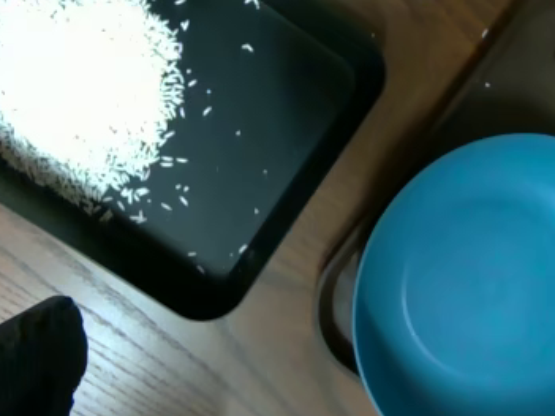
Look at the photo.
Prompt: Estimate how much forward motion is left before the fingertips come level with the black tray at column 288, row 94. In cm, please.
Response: 23.4 centimeters

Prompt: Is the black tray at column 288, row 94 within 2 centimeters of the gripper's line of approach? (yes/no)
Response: no

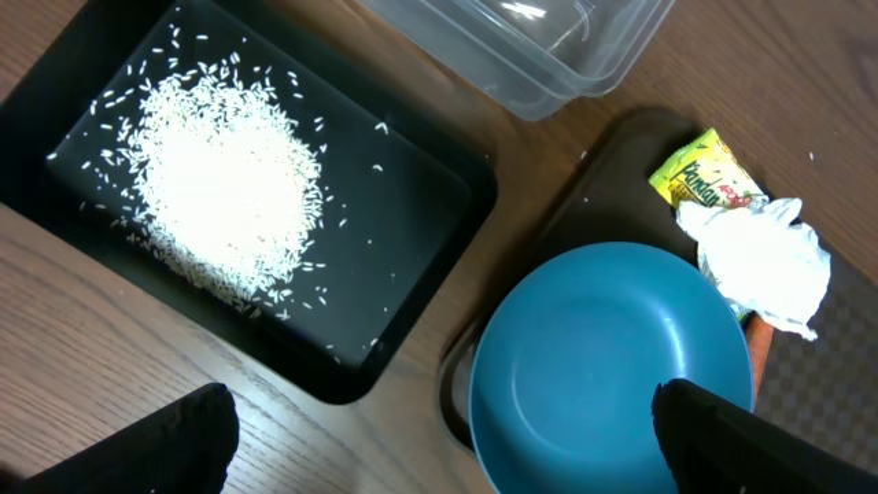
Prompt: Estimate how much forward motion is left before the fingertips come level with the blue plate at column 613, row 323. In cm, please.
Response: 21.0 centimeters

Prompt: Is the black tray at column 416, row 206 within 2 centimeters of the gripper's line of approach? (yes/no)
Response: no

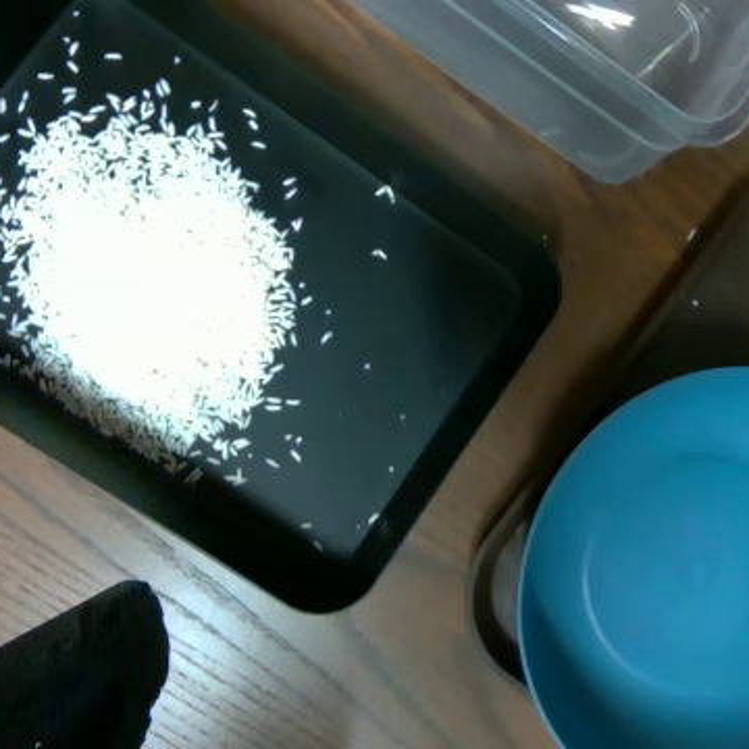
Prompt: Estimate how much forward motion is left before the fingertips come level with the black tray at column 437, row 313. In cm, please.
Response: 23.4 centimeters

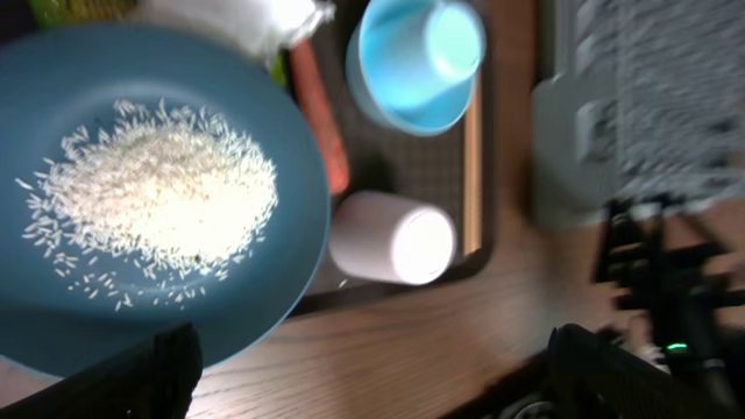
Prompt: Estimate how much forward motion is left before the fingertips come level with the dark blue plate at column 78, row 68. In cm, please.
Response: 15.3 centimeters

